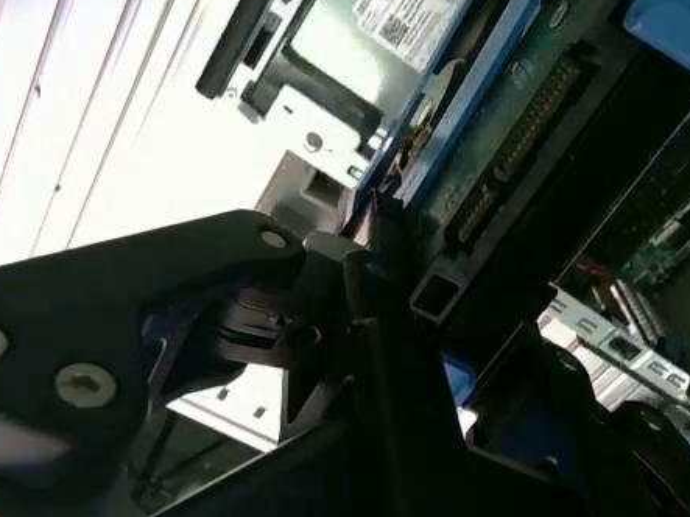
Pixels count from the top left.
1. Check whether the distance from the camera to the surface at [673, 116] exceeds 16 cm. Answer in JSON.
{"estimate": false}
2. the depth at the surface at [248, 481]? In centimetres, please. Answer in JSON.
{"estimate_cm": 6.9}
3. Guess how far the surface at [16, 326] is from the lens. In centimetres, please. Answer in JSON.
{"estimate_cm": 7.3}
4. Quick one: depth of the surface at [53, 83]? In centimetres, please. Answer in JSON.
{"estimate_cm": 47.7}
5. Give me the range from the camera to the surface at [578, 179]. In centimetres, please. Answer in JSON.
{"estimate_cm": 10.8}
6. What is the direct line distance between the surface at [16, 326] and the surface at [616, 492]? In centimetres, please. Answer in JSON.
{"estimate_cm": 8.0}
